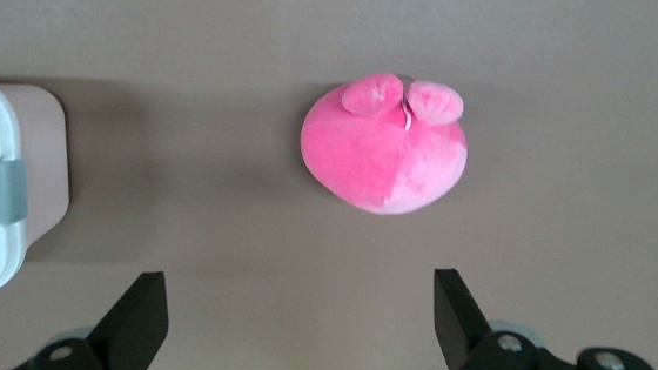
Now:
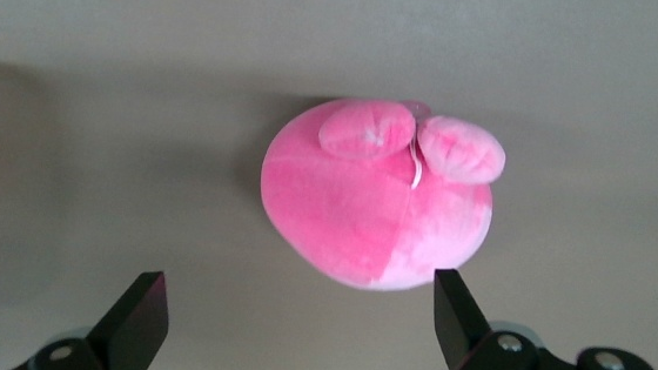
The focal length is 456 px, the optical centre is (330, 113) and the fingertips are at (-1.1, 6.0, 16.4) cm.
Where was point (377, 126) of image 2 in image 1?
[378, 87]
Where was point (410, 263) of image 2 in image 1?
[410, 182]
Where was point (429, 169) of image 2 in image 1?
[416, 117]
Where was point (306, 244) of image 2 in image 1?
[338, 180]
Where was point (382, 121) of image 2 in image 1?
[381, 84]
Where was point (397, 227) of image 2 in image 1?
[398, 157]
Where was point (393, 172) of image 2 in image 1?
[392, 121]
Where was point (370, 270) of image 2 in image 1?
[384, 190]
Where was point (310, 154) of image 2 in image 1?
[336, 116]
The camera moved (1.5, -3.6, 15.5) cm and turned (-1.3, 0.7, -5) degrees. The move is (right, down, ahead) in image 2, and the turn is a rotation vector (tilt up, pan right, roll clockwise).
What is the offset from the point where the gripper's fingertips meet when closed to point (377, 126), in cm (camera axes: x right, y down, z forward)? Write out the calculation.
Match in image 1: (378, 87)
Lens distortion: small
Without the rotation = (378, 87) rotated by (1.3, -0.7, 5) degrees = (375, 81)
Shift in y = 81 − 126 = -45 px
Pixels from centre = 81 − 113 = -32 px
Depth = (focal length × move down − pixels from centre × move ahead) ÷ shift = (456 × (-3.6) − (-32) × 15.5) ÷ (-45) = (-1641.6 − (-496)) ÷ (-45) = -1145.6 ÷ (-45) = 25.5 cm
Right of the camera = (x − centre x) × depth ÷ focal length = (377 − 330) × 25.5 ÷ 456 = 2.6 cm
Down from the camera = (y − centre y) × depth ÷ focal length = (126 − 113) × 25.5 ÷ 456 = 0.7 cm
Offset = (right, down, depth) − fingertips = (2.6, 0.7, 25.5) − (-1.1, 6.0, 16.4) = (3.7, -5.3, 9.1) cm
Is that point where the fingertips would close? no
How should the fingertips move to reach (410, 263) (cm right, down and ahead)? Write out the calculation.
Match in image 1: (410, 182)
Lens distortion: small
Without the rotation = (410, 182) rotated by (1.3, -0.7, 5) degrees = (398, 178)
Shift in y = 178 − 263 = -85 px
Pixels from centre = 178 − 113 = 65 px
Depth = (focal length × move down − pixels from centre × move ahead) ÷ shift = (456 × (-3.6) − 65 × 15.5) ÷ (-85) = (-1641.6 − 1007.5) ÷ (-85) = -2649.1 ÷ (-85) = 31.2 cm
Right of the camera = (x − centre x) × depth ÷ focal length = (410 − 330) × 31.2 ÷ 456 = 5.5 cm
Down from the camera = (y − centre y) × depth ÷ focal length = (263 − 113) × 31.2 ÷ 456 = 10.3 cm
Offset = (right, down, depth) − fingertips = (5.5, 10.3, 31.2) − (-1.1, 6.0, 16.4) = (6.6, 4.3, 14.8) cm
Is that point where the fingertips would close? no
